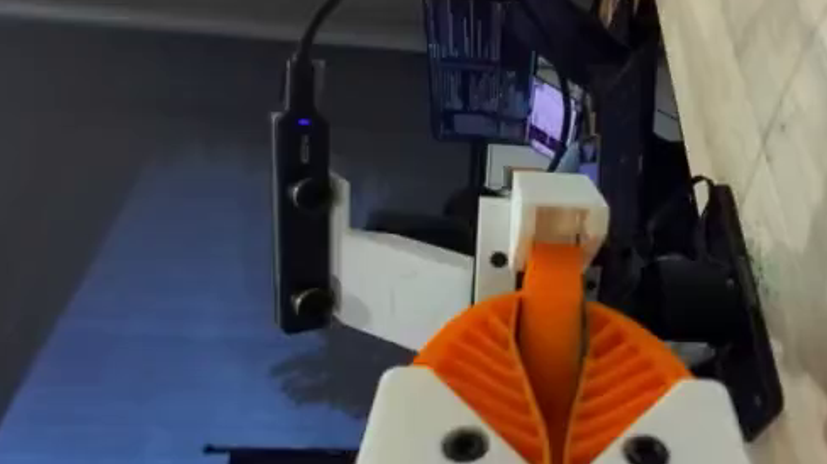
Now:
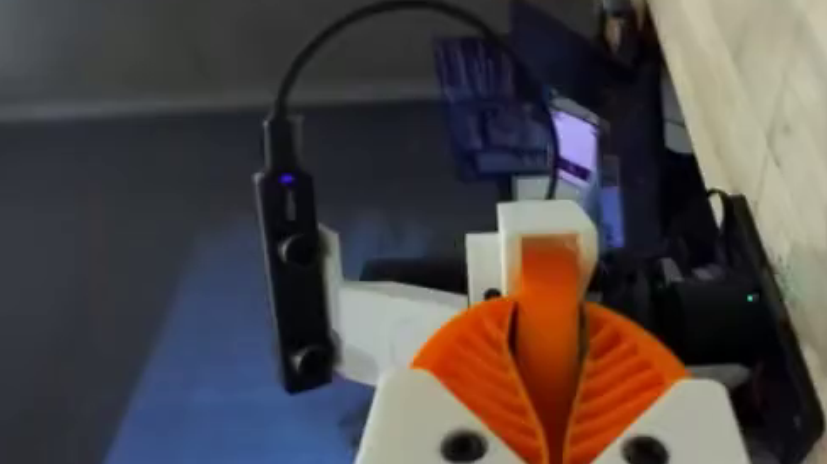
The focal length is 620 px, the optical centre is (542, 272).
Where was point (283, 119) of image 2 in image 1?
[307, 62]
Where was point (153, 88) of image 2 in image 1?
[115, 1]
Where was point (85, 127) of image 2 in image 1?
[36, 33]
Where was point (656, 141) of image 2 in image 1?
[645, 124]
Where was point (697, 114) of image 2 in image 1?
[691, 102]
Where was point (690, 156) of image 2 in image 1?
[677, 143]
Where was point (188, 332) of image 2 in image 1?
[135, 263]
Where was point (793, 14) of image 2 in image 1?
[804, 18]
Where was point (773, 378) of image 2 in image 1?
[739, 358]
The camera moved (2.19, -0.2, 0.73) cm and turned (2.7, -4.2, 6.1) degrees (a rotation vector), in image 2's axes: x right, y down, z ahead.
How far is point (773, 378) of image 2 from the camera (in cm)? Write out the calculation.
In image 1: (739, 358)
Lens distortion: small
Corrected for the turn = (739, 358) rotated by (-2.7, 4.2, -6.1) degrees = (802, 366)
Shift in x = 802 - 773 = 29 px
Pixels from centre = 802 - 542 = 260 px
Depth = (focal length * move right - pixels from centre * move ahead) / shift = (620 * 2.19 - 260 * 0.73) / 29 = (1357.8 - 189.8) / 29 = 1168 / 29 = 40.3 cm
